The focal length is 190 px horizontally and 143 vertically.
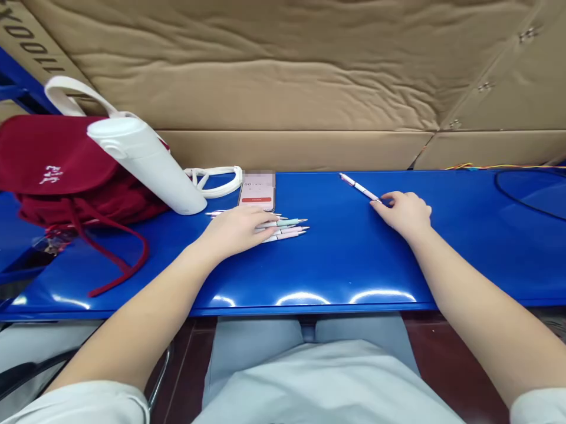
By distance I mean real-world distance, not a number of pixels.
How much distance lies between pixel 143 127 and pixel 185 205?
0.170 meters

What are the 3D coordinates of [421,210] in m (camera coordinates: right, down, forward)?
(0.242, -0.003, 0.313)

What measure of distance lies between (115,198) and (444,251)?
1.693 feet

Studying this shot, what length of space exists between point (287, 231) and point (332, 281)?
127mm

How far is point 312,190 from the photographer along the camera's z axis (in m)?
0.425

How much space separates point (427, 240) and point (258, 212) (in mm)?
271

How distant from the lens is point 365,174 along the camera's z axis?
489mm

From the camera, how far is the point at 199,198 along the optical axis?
39.3 cm

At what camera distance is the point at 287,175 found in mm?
471

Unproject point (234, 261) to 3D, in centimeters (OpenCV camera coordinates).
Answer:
(-7.9, 10.5, 30.6)

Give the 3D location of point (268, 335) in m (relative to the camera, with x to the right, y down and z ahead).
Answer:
(-0.031, 0.351, 0.399)

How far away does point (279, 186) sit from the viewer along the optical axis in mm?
452

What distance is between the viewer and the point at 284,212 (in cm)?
38.4

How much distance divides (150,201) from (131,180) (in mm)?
55

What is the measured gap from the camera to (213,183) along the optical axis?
497mm

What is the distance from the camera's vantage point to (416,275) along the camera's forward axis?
0.280 meters

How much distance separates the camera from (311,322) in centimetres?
49.7

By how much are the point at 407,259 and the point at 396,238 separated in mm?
51
